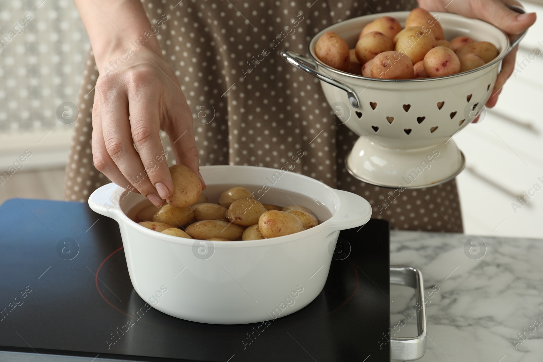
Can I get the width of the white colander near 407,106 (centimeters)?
21.6
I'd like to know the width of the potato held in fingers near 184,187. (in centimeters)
3.1
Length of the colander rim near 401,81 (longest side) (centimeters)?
20.8
